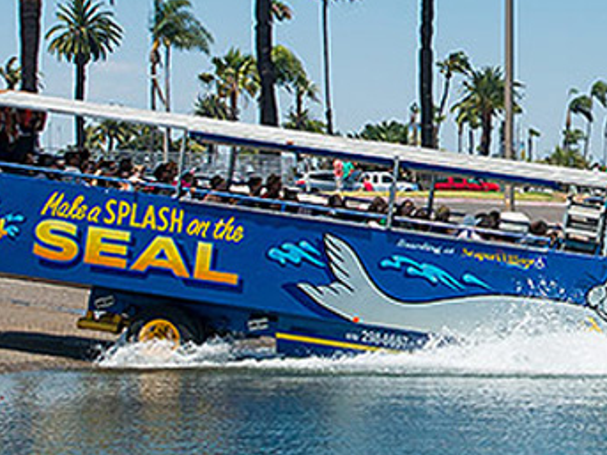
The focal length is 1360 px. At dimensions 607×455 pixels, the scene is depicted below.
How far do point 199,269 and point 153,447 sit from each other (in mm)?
4444

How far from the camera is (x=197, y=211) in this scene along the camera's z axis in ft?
55.9

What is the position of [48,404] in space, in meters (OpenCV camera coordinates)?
(-2.73, 1.90, 14.87)

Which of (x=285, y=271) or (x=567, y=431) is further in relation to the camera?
(x=285, y=271)

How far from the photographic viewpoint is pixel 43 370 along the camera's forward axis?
1732 centimetres

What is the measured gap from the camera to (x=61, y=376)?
16894mm

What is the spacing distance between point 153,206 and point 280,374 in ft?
8.60

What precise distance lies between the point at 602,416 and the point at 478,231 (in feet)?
10.8

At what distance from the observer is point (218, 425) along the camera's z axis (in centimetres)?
1383

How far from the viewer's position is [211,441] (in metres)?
13.1

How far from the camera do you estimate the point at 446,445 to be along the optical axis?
1299cm

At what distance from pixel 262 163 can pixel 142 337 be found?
313cm

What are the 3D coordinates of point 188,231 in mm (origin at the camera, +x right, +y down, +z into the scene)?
(-1428, 42, 17052)

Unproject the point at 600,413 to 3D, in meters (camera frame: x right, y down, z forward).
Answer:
(3.20, 2.01, 14.58)

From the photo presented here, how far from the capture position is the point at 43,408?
48.1 feet

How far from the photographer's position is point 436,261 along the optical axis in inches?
654

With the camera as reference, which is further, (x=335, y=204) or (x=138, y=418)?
(x=335, y=204)

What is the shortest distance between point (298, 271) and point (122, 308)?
241cm

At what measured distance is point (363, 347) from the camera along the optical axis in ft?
55.8

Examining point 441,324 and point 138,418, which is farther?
point 441,324

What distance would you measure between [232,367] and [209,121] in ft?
10.3
